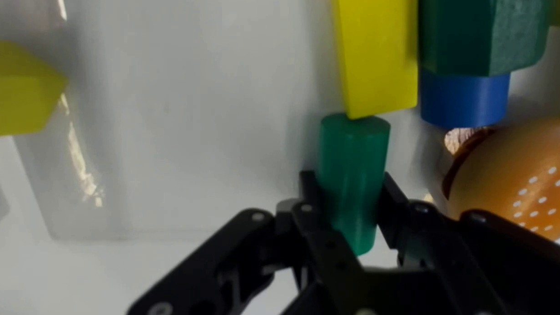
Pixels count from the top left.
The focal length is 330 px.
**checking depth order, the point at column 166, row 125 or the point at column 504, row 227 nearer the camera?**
The point at column 504, row 227

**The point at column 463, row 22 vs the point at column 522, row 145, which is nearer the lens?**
The point at column 463, row 22

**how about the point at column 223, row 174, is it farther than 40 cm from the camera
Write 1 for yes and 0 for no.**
0

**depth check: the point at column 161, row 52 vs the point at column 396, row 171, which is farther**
The point at column 396, row 171

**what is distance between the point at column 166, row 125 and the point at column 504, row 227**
14 cm

